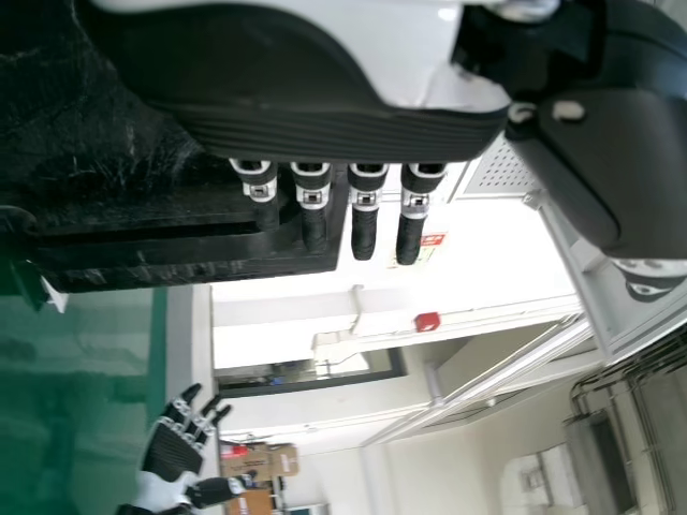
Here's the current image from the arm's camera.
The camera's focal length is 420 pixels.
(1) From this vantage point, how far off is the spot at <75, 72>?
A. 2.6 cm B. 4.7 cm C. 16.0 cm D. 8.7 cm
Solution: C
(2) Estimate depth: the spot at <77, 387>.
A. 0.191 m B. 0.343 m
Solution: B
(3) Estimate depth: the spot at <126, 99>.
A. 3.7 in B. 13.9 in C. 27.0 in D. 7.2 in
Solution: D
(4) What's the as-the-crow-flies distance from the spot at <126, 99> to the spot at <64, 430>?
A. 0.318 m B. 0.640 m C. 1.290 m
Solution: A
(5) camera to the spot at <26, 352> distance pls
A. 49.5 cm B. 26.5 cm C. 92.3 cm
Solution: B
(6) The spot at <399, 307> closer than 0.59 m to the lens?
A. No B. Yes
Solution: A
